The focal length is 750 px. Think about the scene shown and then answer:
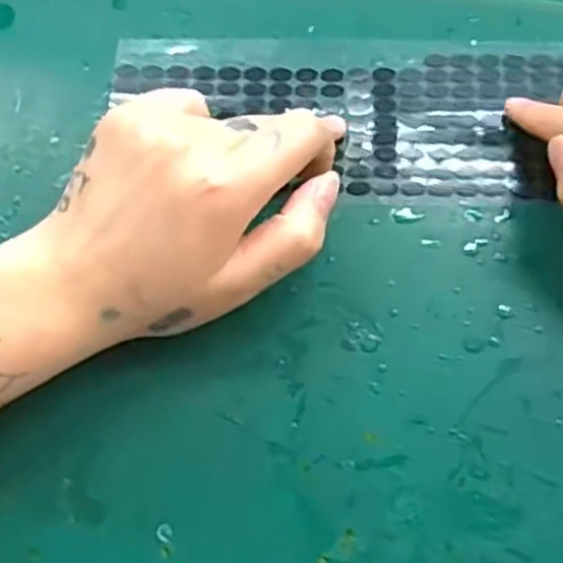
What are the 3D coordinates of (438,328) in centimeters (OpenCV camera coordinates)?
(6.8, 1.9, 33.0)

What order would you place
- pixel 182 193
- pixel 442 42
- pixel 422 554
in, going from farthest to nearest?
pixel 442 42
pixel 422 554
pixel 182 193

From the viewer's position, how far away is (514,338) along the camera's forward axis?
0.326 meters

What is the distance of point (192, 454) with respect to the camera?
0.327 metres

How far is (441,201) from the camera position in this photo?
338 mm

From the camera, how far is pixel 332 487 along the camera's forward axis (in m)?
0.322

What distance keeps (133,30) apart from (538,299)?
0.228 m

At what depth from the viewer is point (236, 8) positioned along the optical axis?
1.175 ft

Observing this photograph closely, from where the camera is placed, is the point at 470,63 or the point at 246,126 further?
the point at 470,63

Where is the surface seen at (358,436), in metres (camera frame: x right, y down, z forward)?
(0.032, 0.063, 0.324)

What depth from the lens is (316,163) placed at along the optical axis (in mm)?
295

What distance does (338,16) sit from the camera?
1.171ft

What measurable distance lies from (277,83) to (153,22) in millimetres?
70

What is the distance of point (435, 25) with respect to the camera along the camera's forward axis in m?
0.351

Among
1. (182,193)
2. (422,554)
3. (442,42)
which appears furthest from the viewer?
(442,42)

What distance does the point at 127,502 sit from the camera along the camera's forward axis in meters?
0.326

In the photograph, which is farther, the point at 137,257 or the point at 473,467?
the point at 473,467

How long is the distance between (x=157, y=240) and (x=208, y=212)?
0.072 ft

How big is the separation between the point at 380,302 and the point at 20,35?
8.63 inches

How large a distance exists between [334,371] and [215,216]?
9.8 cm

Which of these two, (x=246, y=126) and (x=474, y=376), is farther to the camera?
(x=474, y=376)

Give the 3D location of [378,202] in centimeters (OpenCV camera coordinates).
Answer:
(4.4, -3.6, 33.9)

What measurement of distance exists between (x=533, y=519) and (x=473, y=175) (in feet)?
0.476
